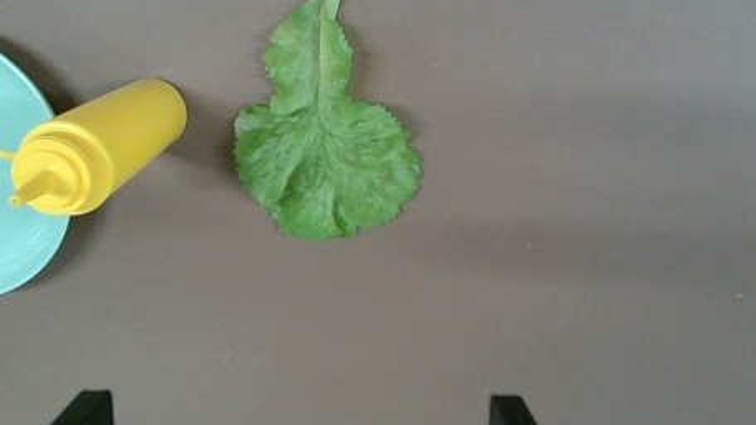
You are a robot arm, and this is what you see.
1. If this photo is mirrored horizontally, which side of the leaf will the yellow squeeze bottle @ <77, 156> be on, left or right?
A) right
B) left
A
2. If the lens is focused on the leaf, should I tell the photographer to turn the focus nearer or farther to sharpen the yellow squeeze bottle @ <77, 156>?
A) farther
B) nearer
B
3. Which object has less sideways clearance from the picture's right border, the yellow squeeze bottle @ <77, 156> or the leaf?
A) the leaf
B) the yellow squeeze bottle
A
